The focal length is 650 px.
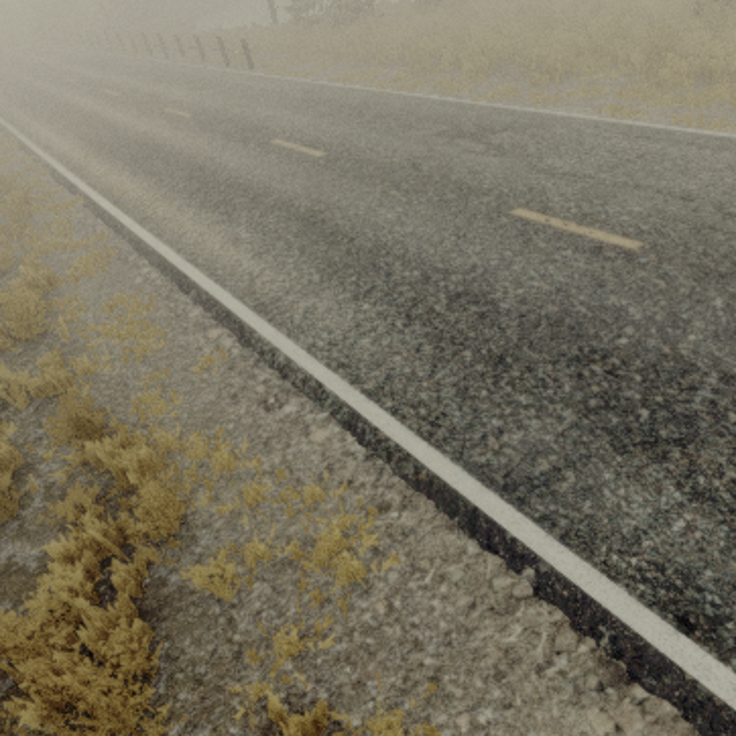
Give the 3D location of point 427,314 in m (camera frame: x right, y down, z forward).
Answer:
(0.68, -0.58, 7.14)

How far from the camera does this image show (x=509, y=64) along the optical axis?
1656 cm

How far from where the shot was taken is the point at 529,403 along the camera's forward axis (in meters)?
5.57

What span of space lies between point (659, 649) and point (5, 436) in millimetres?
7050

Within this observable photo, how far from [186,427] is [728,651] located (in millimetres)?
5244

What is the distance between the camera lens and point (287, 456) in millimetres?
6103

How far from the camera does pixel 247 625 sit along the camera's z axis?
4676mm

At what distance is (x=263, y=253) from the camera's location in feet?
31.5

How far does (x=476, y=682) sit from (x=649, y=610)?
45.3 inches

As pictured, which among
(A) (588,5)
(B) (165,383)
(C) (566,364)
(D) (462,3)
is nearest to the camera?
(C) (566,364)

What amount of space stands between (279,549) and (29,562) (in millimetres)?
2348

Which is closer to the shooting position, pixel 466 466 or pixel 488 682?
pixel 488 682

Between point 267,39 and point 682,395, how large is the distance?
2823cm

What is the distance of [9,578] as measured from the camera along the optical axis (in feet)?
18.7

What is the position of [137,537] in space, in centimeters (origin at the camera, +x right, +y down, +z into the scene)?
(-187, 140, 536)

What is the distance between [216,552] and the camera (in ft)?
17.5

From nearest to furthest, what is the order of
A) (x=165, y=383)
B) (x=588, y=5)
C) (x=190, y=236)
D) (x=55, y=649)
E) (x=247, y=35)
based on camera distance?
(x=55, y=649) < (x=165, y=383) < (x=190, y=236) < (x=588, y=5) < (x=247, y=35)

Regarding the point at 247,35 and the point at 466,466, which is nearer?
the point at 466,466

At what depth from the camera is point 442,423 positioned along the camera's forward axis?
5.69 metres

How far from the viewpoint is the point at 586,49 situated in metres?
15.1

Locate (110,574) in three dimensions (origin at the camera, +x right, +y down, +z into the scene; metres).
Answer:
(-2.11, 1.71, 5.41)

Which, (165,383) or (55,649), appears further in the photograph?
(165,383)

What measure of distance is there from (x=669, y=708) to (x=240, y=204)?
33.0 feet
